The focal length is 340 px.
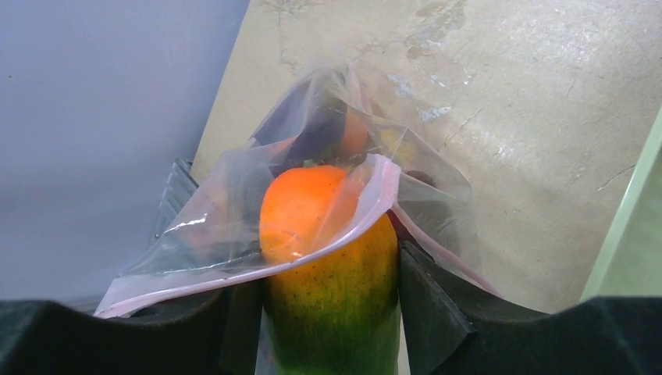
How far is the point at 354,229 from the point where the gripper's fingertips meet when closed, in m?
0.041

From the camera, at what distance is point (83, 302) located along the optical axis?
587 mm

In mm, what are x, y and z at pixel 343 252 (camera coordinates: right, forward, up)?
(2, 112, -20)

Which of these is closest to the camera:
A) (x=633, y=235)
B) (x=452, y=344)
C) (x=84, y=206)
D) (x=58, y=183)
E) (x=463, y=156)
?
(x=452, y=344)

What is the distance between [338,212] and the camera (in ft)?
0.385

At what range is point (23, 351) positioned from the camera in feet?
0.112

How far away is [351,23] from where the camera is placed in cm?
35.9

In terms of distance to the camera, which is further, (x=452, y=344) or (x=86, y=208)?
(x=86, y=208)

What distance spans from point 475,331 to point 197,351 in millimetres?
54

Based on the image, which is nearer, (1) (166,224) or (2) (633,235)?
(2) (633,235)

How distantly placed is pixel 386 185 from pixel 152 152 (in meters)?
0.513

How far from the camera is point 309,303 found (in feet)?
0.368

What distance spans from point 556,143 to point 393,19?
18.8cm

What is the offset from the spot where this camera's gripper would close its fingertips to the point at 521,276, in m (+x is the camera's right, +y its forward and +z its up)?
(0.142, 0.108, -0.038)

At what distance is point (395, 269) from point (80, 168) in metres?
0.509

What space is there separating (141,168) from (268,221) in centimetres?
50.0

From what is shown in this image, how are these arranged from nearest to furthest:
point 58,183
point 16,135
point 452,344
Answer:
1. point 452,344
2. point 16,135
3. point 58,183

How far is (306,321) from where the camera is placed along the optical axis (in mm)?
114

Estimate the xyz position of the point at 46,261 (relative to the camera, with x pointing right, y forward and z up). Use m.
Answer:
(-0.439, 0.505, -0.104)

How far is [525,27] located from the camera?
0.848ft

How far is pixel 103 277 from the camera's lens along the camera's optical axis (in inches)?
23.35

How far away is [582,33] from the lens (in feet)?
0.776

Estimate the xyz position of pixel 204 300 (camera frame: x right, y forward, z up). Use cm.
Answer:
(-3.2, 8.0, -2.6)

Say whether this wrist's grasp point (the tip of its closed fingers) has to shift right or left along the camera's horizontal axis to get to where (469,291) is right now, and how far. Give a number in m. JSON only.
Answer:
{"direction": "right", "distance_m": 0.036}

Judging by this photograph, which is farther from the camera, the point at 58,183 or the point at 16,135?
the point at 58,183

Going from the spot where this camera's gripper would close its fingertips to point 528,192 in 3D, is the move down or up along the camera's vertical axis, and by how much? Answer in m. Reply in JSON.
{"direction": "up", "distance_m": 0.026}

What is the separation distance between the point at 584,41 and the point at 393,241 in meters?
0.225
